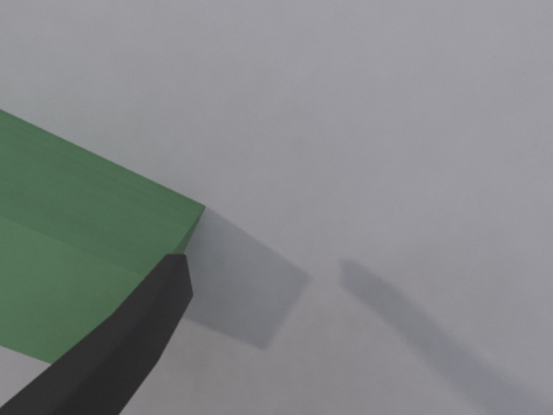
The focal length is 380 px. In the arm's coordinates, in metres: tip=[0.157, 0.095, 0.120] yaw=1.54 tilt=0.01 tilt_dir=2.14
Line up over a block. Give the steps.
Block: at (50, 232)
Going straight down, the gripper lands at: (363, 193)
Gap right in the picture ≈ -0.078 m
Gap up in the picture ≈ 0.009 m, after correcting for the viewing angle (in raw pixels, the point is below the landing spot)
Picture right, in the arm's axes = (cos(yaw), sin(yaw)) = (cos(1.54), sin(1.54)) = (0.031, 1.000)
Picture up, in the arm's axes = (-sin(yaw), cos(yaw)) = (-1.000, 0.031)
Move = gap right × picture right + gap up × picture up = -0.078 × (0.031, 1.000) + 0.009 × (-1.000, 0.031) = (-0.011, -0.078) m
Target = tip + move = (0.157, 0.095) + (-0.011, -0.078) = (0.146, 0.017) m
Distance to move = √((-0.011)² + (-0.078)²) = 0.079 m
Lined up before the move (within 0.02 m)? 0.079 ≥ 0.02, so no
